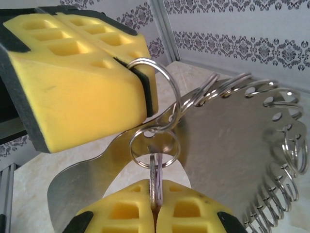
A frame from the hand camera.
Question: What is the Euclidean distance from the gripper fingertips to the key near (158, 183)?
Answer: Around 2.1 centimetres, I'd say.

